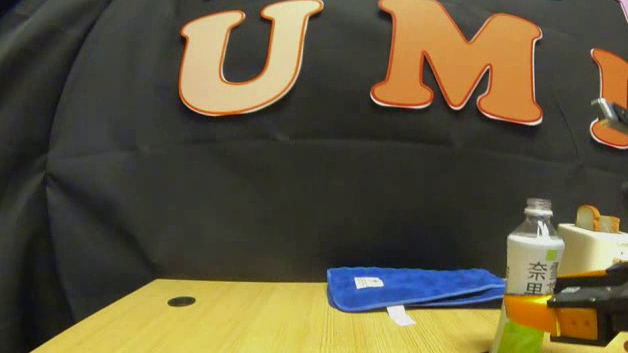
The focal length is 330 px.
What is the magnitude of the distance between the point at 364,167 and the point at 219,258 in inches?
14.13

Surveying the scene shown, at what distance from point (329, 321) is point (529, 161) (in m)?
0.525

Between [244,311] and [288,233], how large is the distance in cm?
19.9

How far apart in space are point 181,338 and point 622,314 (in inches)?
19.27

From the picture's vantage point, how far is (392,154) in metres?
0.600

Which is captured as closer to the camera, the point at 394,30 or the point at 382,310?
the point at 382,310

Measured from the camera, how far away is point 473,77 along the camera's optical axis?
0.559 metres

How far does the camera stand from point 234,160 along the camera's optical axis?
62.4 centimetres

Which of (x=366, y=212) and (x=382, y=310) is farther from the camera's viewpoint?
(x=366, y=212)

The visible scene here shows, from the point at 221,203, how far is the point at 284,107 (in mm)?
243

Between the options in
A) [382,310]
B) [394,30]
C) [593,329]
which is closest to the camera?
[593,329]

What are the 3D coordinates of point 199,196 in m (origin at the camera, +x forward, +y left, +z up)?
(0.628, 0.234, -0.035)

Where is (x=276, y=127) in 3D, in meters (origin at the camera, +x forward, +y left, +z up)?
(0.619, 0.074, 0.110)

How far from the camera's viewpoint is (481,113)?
56.8 cm

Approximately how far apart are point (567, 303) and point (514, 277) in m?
0.080

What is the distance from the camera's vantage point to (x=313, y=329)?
1.333ft

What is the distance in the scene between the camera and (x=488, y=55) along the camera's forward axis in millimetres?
550

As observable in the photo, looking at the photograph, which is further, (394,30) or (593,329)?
(394,30)

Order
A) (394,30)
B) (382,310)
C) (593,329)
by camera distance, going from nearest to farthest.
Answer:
(593,329) < (382,310) < (394,30)

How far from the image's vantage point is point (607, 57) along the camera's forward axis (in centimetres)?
49.3

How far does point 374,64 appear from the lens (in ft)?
1.971

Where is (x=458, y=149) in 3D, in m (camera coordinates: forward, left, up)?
(0.581, -0.275, 0.071)

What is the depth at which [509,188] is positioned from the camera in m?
0.560
